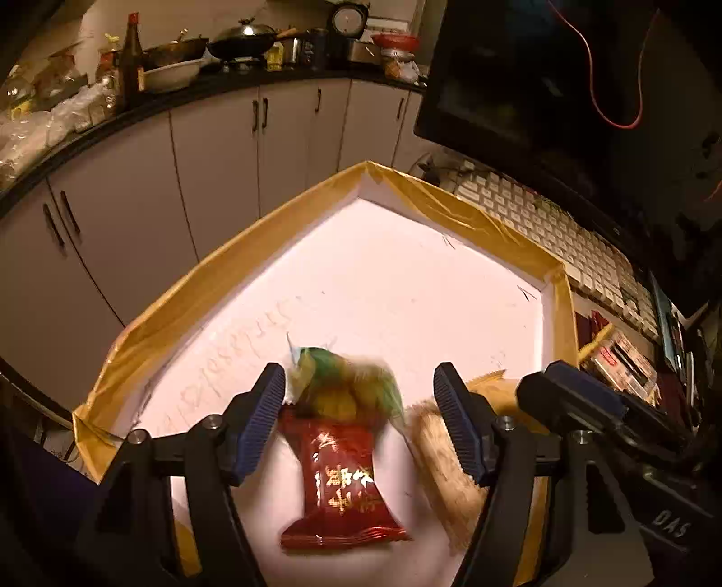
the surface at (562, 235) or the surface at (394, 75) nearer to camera the surface at (562, 235)
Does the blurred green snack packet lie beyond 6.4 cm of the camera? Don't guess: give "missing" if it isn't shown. yep
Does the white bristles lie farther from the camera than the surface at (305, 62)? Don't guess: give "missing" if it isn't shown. missing
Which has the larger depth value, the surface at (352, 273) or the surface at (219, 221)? the surface at (219, 221)
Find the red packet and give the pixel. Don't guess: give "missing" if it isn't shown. (343, 479)
